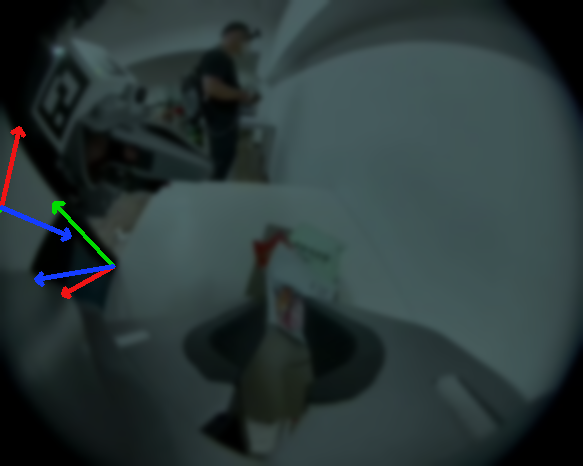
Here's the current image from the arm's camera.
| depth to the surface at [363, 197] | 0.388 m |
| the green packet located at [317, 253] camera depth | 0.199 m |
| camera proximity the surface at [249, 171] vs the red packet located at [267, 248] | The red packet located at [267, 248] |
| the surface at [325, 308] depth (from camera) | 0.079 m |
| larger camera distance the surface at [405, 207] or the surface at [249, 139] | The surface at [249, 139] |
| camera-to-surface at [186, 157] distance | 0.097 m |
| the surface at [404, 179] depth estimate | 0.256 m |
